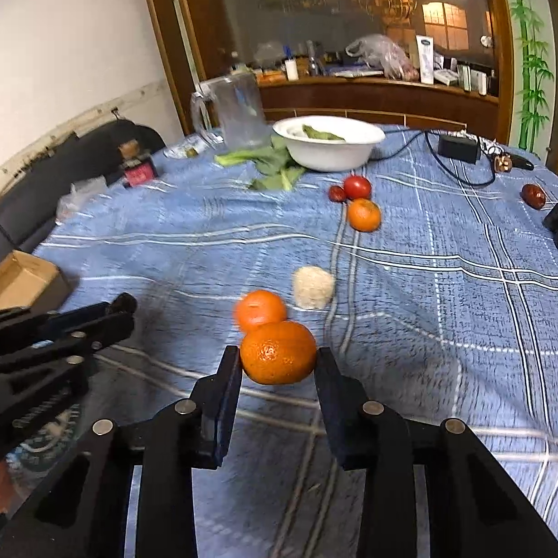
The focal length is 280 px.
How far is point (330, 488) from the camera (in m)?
0.111
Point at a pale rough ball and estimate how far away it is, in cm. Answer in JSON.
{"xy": [313, 286], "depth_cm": 18.8}
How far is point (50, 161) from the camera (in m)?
0.851
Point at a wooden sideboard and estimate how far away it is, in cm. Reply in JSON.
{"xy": [371, 100], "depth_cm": 69.8}
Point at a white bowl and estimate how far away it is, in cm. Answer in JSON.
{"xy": [320, 155], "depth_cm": 31.8}
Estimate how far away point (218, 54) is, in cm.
98.6
